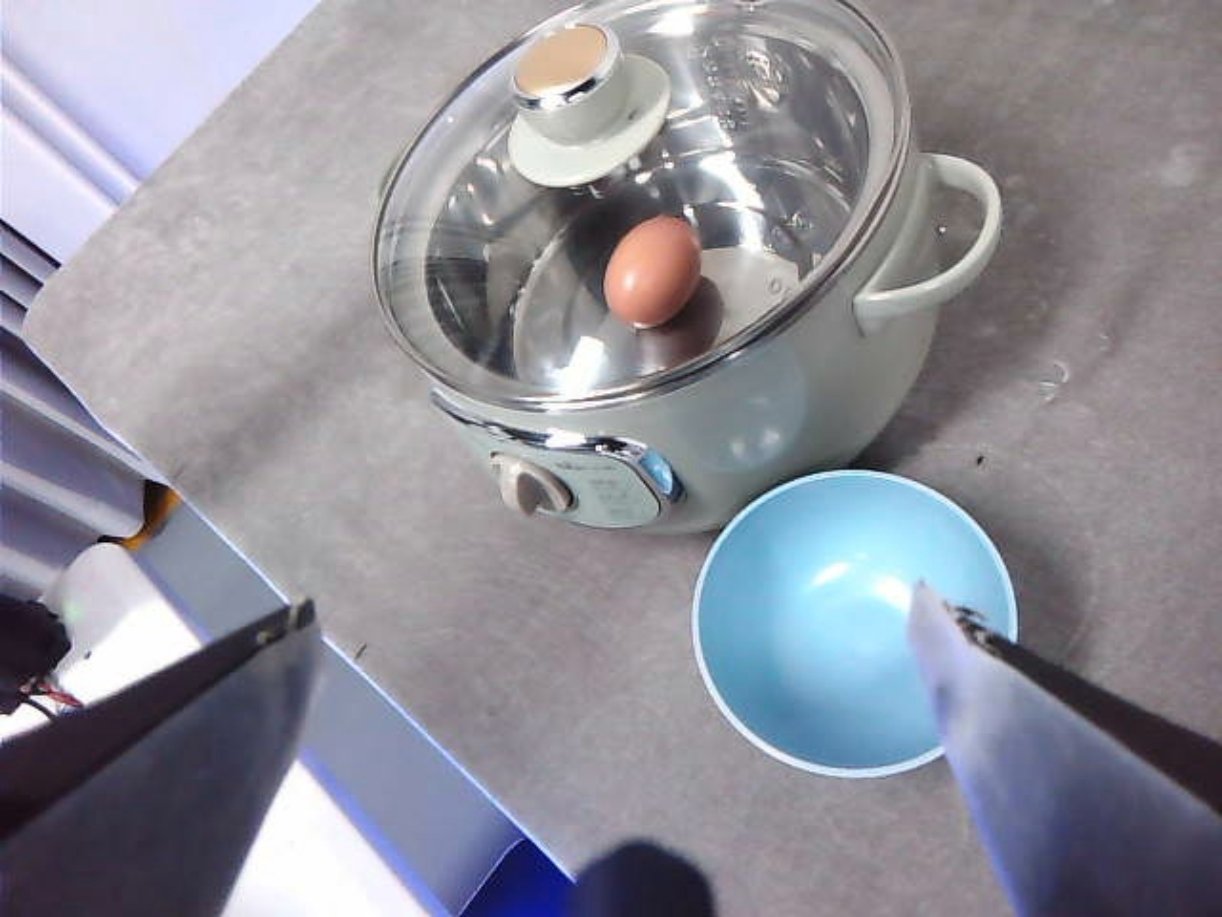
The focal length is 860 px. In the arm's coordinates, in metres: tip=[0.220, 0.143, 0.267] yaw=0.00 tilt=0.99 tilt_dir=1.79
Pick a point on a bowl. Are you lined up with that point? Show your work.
Bowl: at (848, 619)
Spot straight below the gripper: (820, 871)
Offset right in the picture ≈ 0.025 m
Offset up in the picture ≈ 0.095 m
Picture right, in the arm's axes = (cos(yaw), sin(yaw)) = (cos(0.00), sin(0.00)) = (1.000, 0.000)
Picture up, in the arm's axes = (-sin(yaw), cos(yaw)) = (0.000, 1.000)
Move = offset right × picture right + offset up × picture up = 0.025 × (1.000, 0.000) + 0.095 × (0.000, 1.000) = (0.025, 0.095) m
Goal = tip + move = (0.220, 0.143) + (0.025, 0.095) = (0.245, 0.238) m
Length of the move = √(0.025² + 0.095²) = 0.098 m
Lined up (within 0.02 m)? 0.098 ≥ 0.02, so no
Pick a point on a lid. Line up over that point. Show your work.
Lid: at (764, 115)
Spot straight below the gripper: (820, 871)
Offset right in the picture ≈ 0.023 m, after correcting for the viewing angle (in raw pixels, the point is left of the landing spot)
Offset up in the picture ≈ 0.296 m
Picture right, in the arm's axes = (cos(yaw), sin(yaw)) = (cos(0.00), sin(0.00)) = (1.000, 0.000)
Picture up, in the arm's axes = (-sin(yaw), cos(yaw)) = (0.000, 1.000)
Move = offset right × picture right + offset up × picture up = 0.023 × (1.000, 0.000) + 0.296 × (0.000, 1.000) = (0.023, 0.296) m
Goal = tip + move = (0.220, 0.143) + (0.023, 0.296) = (0.243, 0.439) m
Length of the move = √(0.023² + 0.296²) = 0.297 m
Lined up before moving (within 0.02 m)? 0.297 ≥ 0.02, so no
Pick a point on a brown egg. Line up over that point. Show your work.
Brown egg: at (652, 268)
Spot straight below the gripper: (820, 871)
Offset right in the picture ≈ -0.038 m
Offset up in the picture ≈ 0.242 m
Picture right, in the arm's axes = (cos(yaw), sin(yaw)) = (cos(0.00), sin(0.00)) = (1.000, 0.000)
Picture up, in the arm's axes = (-sin(yaw), cos(yaw)) = (0.000, 1.000)
Move = offset right × picture right + offset up × picture up = -0.038 × (1.000, 0.000) + 0.242 × (0.000, 1.000) = (-0.038, 0.242) m
Goal = tip + move = (0.220, 0.143) + (-0.038, 0.242) = (0.182, 0.385) m
Length of the move = √((-0.038)² + 0.242²) = 0.245 m
Lined up before moving (within 0.02 m)? 0.245 ≥ 0.02, so no
